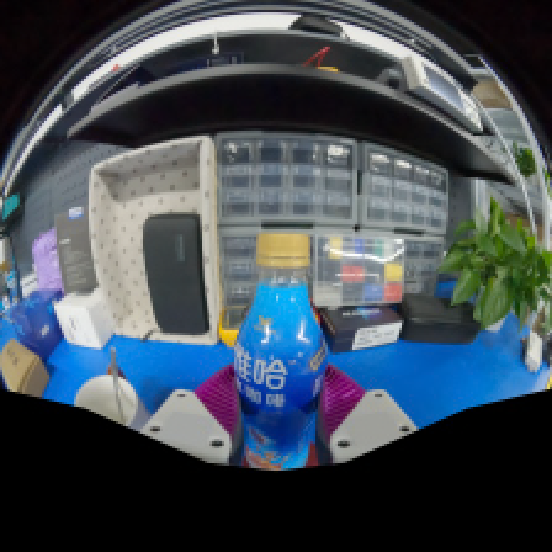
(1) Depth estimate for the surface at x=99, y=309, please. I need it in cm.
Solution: The depth is 31.3 cm.
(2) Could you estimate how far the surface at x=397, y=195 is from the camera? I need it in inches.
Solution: I'd say 15.7 in.
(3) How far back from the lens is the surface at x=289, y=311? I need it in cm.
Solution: Its depth is about 9.9 cm.
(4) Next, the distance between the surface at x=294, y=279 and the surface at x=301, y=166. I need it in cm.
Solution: Best guess: 34.1 cm.
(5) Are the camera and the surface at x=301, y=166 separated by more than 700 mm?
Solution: No
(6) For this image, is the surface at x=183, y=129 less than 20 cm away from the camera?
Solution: No
